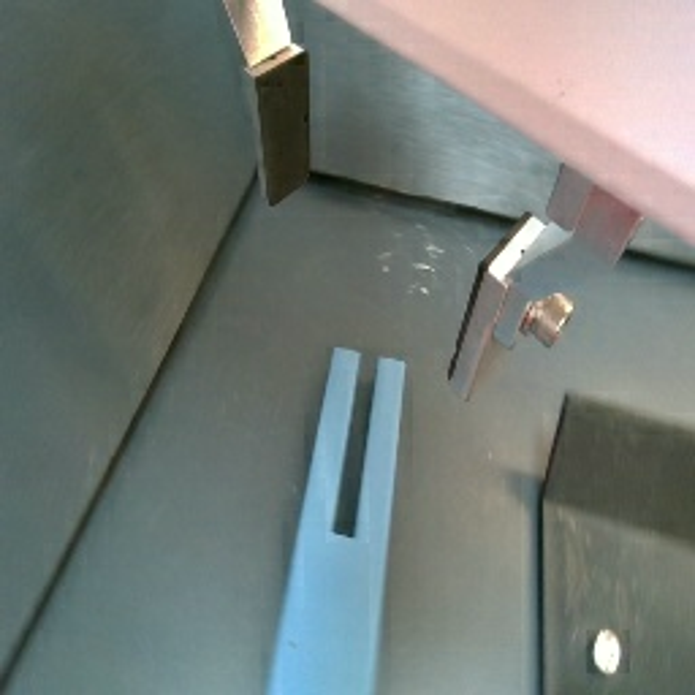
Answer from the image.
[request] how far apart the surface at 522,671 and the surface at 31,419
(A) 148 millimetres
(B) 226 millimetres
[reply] B
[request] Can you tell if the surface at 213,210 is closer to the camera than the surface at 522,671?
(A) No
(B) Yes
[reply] A
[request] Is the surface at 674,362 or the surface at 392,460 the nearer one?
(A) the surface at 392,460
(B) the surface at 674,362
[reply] A
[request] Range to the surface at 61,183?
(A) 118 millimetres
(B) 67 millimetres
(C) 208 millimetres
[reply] C
